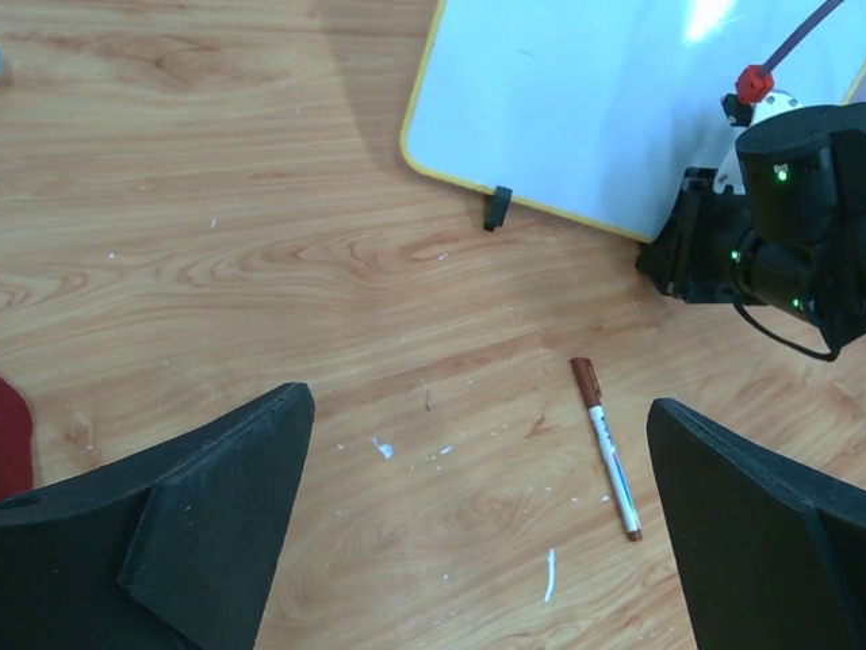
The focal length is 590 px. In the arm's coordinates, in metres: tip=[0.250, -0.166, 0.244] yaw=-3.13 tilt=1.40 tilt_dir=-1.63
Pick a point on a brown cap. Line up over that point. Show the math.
Brown cap: pixel (582, 366)
Going straight down, the gripper lands at: (328, 543)
Gap right in the image ≈ 0.173 m
Gap up in the image ≈ 0.145 m
Image right, in the arm's axes = (cos(yaw), sin(yaw)) = (cos(-3.13), sin(-3.13)) = (-1.000, -0.012)
Image up, in the arm's axes = (-sin(yaw), cos(yaw)) = (0.012, -1.000)
Move = gap right × image right + gap up × image up = 0.173 × (-1.000, -0.012) + 0.145 × (0.012, -1.000) = (-0.171, -0.147) m
New position = tip + move = (0.250, -0.166) + (-0.171, -0.147) = (0.079, -0.313) m
Distance to move = √((-0.171)² + (-0.147)²) = 0.225 m
Lined up before moving (within 0.02 m)? 0.225 ≥ 0.02, so no
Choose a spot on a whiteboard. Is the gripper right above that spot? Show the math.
Whiteboard: pixel (571, 88)
Going straight down, the gripper lands at: (328, 543)
Gap right in the image ≈ 0.125 m
Gap up in the image ≈ 0.341 m
Image right, in the arm's axes = (cos(yaw), sin(yaw)) = (cos(-3.13), sin(-3.13)) = (-1.000, -0.012)
Image up, in the arm's axes = (-sin(yaw), cos(yaw)) = (0.012, -1.000)
Move = gap right × image right + gap up × image up = 0.125 × (-1.000, -0.012) + 0.341 × (0.012, -1.000) = (-0.121, -0.343) m
New position = tip + move = (0.250, -0.166) + (-0.121, -0.343) = (0.129, -0.509) m
Distance to move = √((-0.121)² + (-0.343)²) = 0.364 m
Lined up (within 0.02 m)? 0.364 ≥ 0.02, so no
